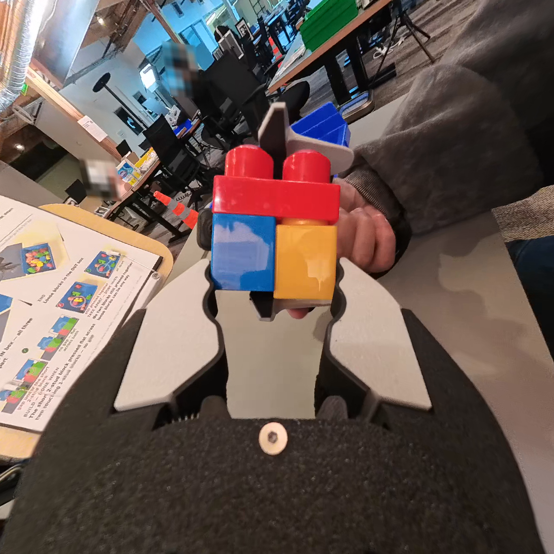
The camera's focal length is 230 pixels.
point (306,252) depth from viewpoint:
4.6 inches
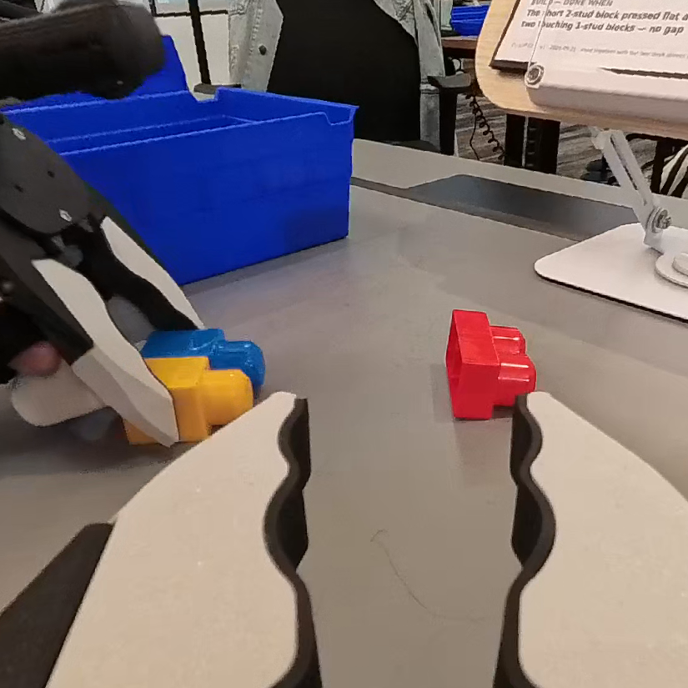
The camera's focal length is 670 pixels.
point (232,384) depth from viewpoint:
13.0 inches
